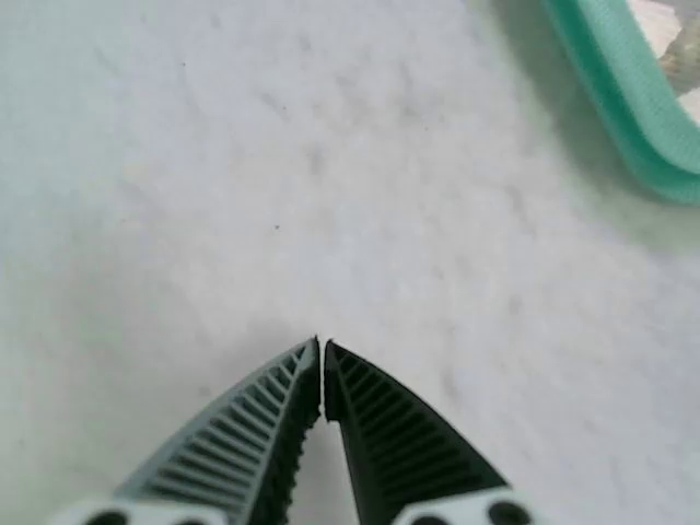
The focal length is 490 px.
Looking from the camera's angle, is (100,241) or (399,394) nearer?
(399,394)

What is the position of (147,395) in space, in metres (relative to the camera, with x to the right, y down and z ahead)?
(-0.065, 0.041, 0.159)

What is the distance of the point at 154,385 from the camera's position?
15.9 centimetres

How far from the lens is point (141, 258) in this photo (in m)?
0.168

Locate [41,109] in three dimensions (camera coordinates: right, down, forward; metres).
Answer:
(-0.112, -0.056, 0.178)

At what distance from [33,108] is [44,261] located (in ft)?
0.181

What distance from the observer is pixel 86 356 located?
16.2 centimetres

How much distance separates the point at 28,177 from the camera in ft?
0.572

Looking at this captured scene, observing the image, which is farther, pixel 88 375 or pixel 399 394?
pixel 88 375

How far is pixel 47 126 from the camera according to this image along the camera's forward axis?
0.177 metres

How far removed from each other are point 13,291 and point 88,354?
0.115 ft

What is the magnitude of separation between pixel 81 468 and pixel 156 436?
25mm

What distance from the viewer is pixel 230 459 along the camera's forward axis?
8.4 cm

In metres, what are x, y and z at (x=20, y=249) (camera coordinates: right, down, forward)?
(-0.113, -0.006, 0.170)

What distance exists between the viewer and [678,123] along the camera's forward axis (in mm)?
169

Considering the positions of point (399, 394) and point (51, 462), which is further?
point (51, 462)

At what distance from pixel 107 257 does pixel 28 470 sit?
72mm

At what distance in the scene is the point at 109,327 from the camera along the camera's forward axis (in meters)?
0.163

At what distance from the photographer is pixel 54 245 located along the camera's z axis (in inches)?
6.67

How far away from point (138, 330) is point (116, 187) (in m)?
0.051
